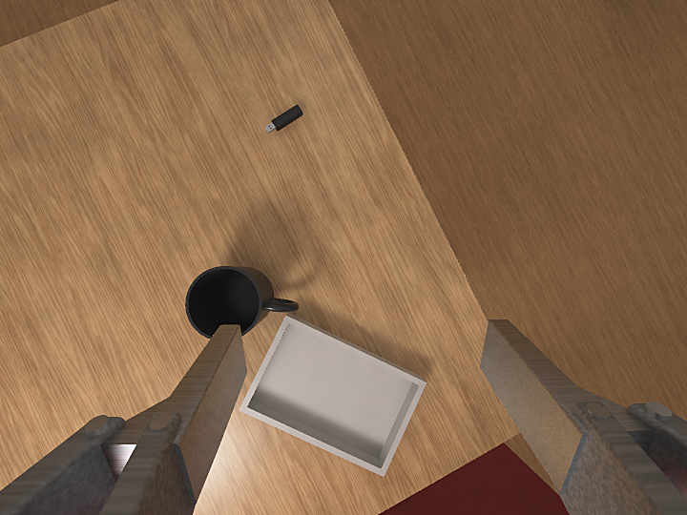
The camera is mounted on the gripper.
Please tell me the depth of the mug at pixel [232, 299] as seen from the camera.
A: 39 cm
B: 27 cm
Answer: A
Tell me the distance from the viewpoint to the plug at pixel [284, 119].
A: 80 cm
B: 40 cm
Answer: B
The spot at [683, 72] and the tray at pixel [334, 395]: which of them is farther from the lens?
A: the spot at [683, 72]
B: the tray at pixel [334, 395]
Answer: A
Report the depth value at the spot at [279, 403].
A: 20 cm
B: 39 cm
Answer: B
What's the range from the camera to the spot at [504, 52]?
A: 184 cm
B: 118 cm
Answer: B
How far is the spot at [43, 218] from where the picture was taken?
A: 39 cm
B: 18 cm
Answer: A
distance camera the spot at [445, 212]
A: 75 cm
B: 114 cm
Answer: B
